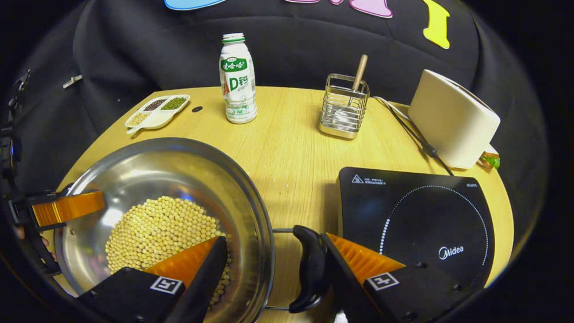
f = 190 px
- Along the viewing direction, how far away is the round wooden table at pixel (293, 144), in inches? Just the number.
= 12.4
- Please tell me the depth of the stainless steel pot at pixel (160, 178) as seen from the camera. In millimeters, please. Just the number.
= 196
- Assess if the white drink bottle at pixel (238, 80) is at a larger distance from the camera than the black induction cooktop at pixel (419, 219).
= yes
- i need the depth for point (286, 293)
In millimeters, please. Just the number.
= 141
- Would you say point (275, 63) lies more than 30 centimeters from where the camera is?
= yes
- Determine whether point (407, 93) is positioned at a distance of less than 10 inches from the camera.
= no
